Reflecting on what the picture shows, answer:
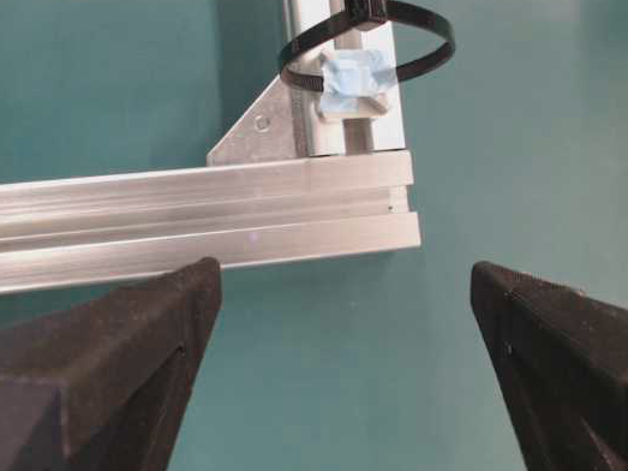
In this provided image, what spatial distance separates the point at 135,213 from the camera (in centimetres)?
21.2

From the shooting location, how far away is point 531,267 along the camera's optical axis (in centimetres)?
25.9

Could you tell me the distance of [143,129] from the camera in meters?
0.24

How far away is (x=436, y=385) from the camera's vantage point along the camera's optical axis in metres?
0.25

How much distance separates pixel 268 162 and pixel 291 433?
87 mm

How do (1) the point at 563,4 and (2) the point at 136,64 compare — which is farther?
(1) the point at 563,4

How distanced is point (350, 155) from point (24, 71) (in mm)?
104

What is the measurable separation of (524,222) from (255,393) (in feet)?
0.35

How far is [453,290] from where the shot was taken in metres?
0.25

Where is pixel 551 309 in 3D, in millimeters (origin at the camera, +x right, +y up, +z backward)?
(38, -12, -122)

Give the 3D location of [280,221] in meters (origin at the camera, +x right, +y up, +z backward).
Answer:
(-0.010, 0.004, -0.219)

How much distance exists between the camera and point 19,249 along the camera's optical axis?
20.7cm

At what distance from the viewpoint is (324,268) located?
0.25 metres

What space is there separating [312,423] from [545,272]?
0.309 feet

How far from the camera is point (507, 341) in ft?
0.46

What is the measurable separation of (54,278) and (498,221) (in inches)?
5.63

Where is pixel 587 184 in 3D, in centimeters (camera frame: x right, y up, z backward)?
(9.5, 1.8, -26.4)

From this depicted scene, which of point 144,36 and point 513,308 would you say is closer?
point 513,308

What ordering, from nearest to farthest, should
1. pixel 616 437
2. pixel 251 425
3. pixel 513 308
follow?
pixel 616 437, pixel 513 308, pixel 251 425

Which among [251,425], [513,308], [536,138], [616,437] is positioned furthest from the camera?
[536,138]

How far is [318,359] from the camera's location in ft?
0.81

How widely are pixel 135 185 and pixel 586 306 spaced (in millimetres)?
132
